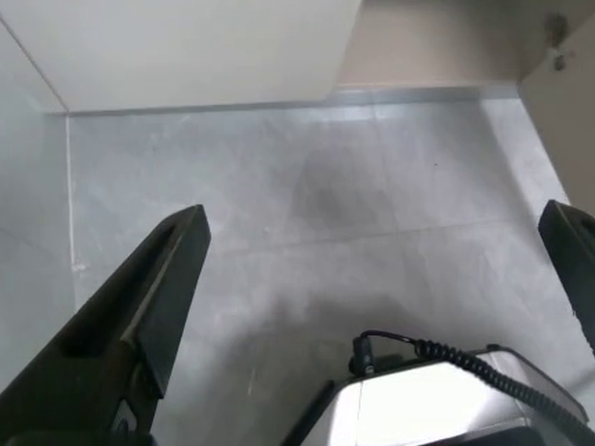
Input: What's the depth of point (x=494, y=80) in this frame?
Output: 80.9 cm
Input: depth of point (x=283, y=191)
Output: 81.7 cm
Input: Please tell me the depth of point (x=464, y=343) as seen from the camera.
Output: 79.4 cm
